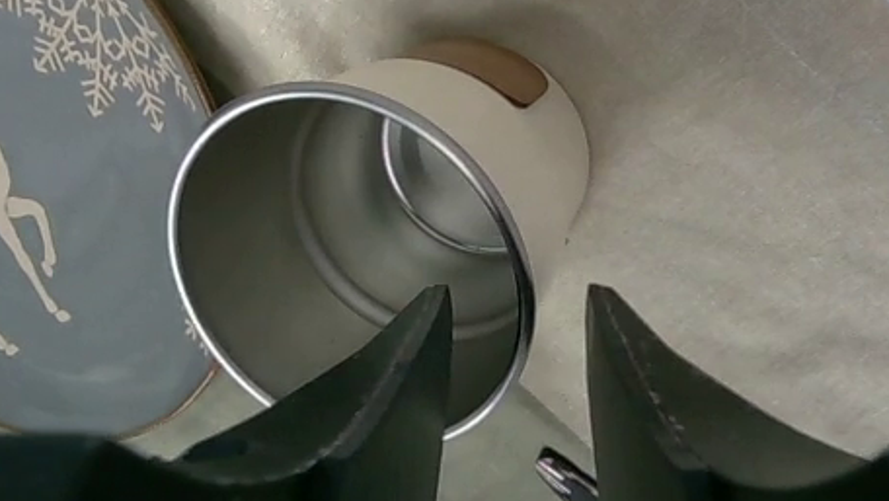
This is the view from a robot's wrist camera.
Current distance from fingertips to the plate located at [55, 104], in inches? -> roughly 7.4 in
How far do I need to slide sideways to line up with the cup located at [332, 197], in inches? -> left: 1.9 in
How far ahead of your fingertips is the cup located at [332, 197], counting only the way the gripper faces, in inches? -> roughly 1.8 in
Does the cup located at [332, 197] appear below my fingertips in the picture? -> no
